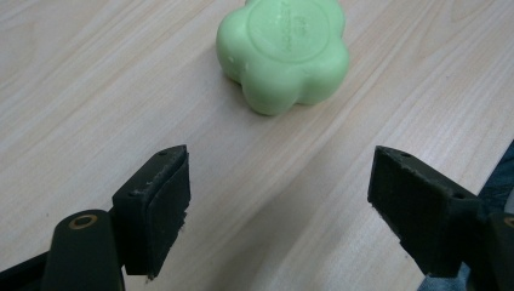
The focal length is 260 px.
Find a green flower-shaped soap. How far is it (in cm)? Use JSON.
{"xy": [283, 51], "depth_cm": 11.6}
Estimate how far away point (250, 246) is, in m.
0.13
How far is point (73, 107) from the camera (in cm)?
14.3
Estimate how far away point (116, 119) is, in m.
0.14
